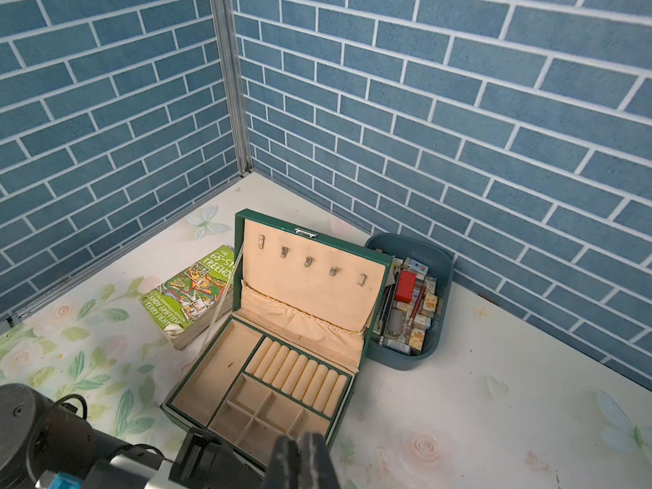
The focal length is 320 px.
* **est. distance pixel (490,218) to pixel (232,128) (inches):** 26
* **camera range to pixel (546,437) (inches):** 20
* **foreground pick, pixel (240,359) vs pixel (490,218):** pixel (240,359)
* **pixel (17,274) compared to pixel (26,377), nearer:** pixel (26,377)
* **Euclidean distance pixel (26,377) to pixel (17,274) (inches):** 9
